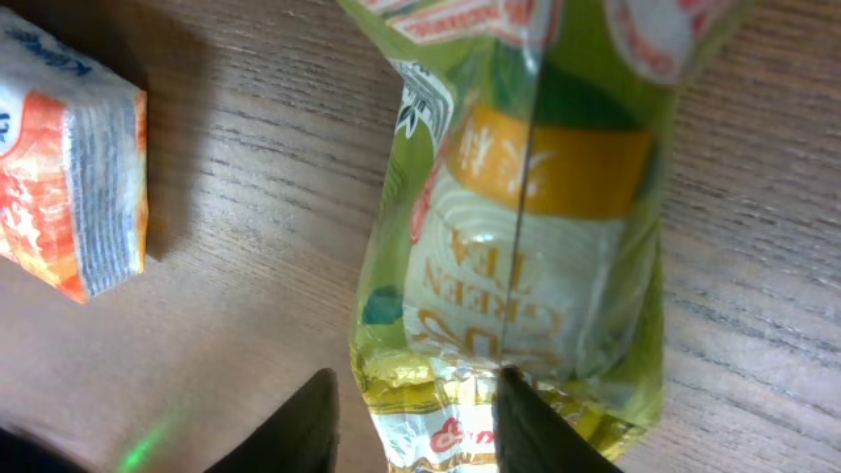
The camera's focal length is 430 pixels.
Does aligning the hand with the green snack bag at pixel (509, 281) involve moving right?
Yes
